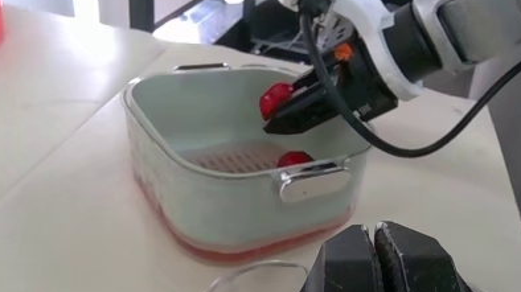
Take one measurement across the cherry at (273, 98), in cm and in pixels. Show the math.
True size ≈ 2.7 cm
Opposite edges: (261, 111), (289, 84)
Apparent size = sqrt((289 - 261)^2 + (111 - 84)^2) = 39 px
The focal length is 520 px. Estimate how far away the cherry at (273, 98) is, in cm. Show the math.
Distance = focal length * true size / apparent size = 520 * 2.7 / 39 = 36.0 cm
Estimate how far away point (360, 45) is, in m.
0.322
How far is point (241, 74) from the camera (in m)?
0.412
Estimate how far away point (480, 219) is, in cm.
43.1
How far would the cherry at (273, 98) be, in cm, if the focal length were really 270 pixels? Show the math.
Distance = focal length * true size / apparent size = 270 * 2.7 / 39 = 18.7 cm
